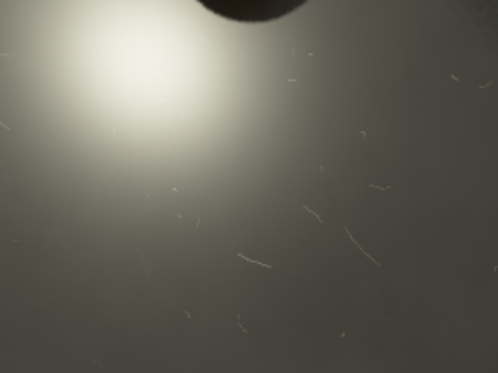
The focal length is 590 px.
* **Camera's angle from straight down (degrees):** 9
